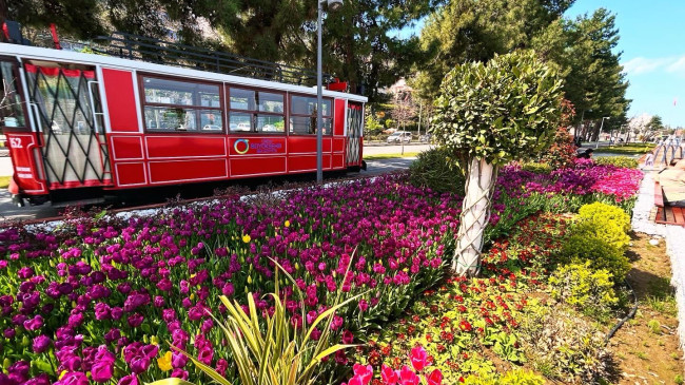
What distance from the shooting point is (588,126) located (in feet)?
171

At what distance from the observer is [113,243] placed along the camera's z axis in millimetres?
3195

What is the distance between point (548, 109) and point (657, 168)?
18127 mm

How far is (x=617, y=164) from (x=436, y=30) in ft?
38.5

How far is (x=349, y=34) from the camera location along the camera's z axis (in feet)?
38.4

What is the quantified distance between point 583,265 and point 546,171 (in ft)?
24.0

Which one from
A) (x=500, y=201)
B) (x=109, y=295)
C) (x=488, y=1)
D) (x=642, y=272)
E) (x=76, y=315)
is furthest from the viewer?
(x=488, y=1)

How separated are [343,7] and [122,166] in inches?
379

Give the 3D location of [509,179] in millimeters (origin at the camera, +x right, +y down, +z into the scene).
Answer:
(4348, -329, 7406)

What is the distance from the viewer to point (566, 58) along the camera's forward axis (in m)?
22.6

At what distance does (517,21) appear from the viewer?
18953 mm

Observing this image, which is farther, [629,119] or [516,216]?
[629,119]

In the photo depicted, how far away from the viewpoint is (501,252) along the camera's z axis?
4145 millimetres

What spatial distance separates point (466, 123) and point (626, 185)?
7.19m

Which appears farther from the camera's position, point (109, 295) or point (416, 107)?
point (416, 107)

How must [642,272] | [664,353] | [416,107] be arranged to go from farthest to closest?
[416,107], [642,272], [664,353]

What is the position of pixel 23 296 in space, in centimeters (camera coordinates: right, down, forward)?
(-210, 69, 187)

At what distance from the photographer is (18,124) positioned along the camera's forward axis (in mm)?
4871

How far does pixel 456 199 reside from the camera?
18.7 ft

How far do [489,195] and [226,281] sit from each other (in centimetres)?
307

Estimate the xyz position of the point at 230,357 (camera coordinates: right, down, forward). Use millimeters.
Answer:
(-700, 1025, 1773)

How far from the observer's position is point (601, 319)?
290 cm

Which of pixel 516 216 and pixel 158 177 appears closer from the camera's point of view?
pixel 516 216
